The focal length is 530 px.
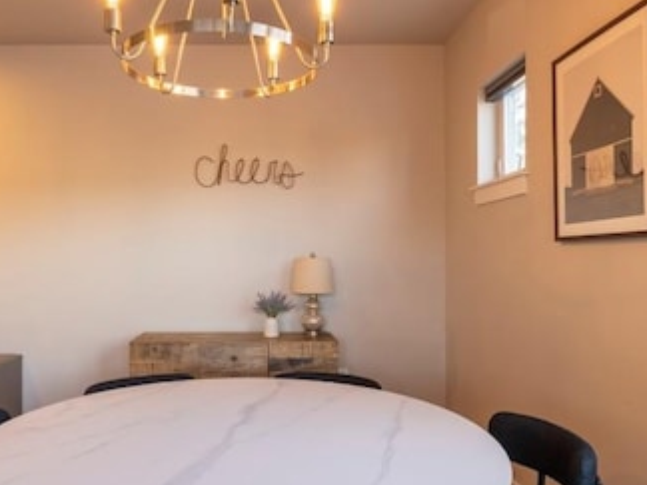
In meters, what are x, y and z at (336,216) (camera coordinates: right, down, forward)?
(0.06, -0.17, 3.56)

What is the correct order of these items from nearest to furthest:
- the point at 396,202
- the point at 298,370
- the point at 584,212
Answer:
1. the point at 584,212
2. the point at 298,370
3. the point at 396,202

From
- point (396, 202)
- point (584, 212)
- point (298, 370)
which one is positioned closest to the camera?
point (584, 212)

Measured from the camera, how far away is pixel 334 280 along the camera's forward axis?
354cm

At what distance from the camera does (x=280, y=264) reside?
3.50 m

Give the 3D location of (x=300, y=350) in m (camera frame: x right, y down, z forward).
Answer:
(-0.15, 0.64, 3.07)

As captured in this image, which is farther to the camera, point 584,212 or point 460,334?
point 460,334

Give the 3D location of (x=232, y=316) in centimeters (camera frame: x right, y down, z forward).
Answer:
(-63, 50, 346)

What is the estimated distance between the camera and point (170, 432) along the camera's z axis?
1.35 meters

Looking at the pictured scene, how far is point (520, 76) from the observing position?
2.82 meters

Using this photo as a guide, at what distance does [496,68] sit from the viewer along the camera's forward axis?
2.89m

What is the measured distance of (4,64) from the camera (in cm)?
332

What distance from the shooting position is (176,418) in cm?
148

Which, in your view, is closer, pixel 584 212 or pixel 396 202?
pixel 584 212

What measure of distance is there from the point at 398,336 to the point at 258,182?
4.57ft

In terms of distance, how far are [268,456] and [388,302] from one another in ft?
8.03

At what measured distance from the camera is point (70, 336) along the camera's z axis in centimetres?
333

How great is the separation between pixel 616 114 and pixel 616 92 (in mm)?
74

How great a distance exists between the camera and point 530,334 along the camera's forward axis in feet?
8.22

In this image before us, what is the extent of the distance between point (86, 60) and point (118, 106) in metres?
0.37

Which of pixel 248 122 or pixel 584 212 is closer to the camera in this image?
pixel 584 212

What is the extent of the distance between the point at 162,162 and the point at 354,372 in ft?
6.24

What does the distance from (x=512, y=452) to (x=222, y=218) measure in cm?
235
